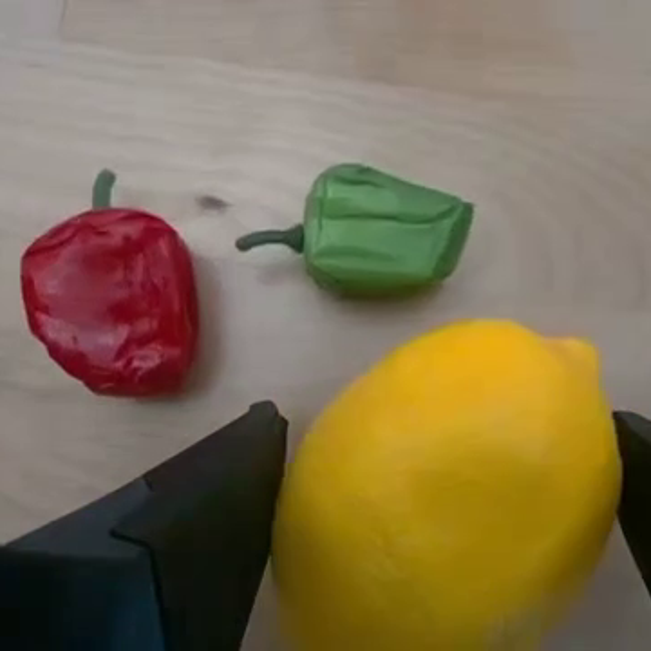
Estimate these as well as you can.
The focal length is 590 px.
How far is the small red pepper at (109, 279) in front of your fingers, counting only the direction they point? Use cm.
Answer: Something like 0.7cm.
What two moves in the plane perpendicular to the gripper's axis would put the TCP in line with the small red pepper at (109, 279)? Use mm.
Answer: The gripper should go 64mm to the left and 27mm up.
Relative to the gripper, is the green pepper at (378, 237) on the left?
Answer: Yep.
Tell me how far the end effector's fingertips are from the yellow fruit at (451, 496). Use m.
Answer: My estimate: 0.034m.
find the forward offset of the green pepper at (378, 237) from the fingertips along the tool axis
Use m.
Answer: That'd be 0.013m.
